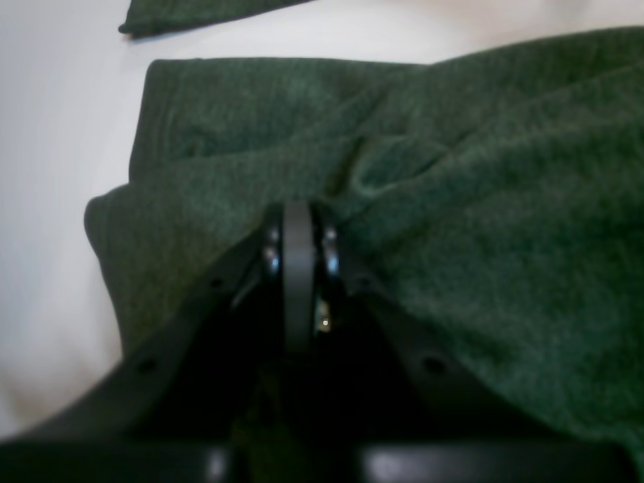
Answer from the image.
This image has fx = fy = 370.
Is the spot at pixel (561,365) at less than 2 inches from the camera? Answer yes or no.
no
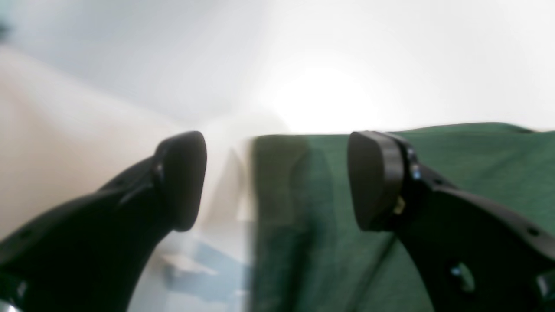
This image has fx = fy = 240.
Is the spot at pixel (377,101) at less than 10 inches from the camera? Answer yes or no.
yes
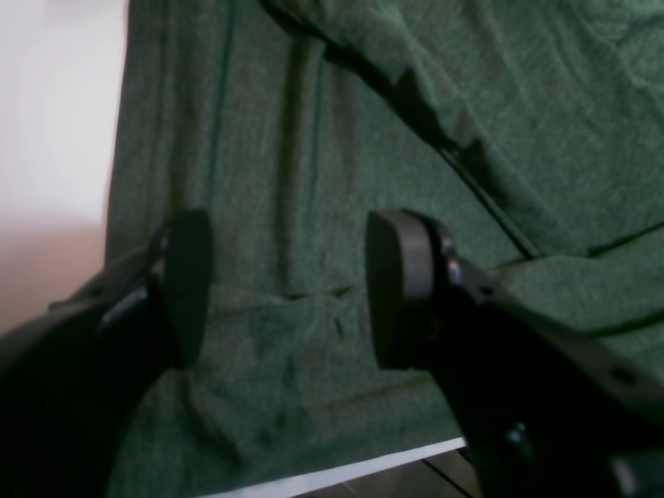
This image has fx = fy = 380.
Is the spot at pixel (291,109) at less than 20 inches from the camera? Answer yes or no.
yes
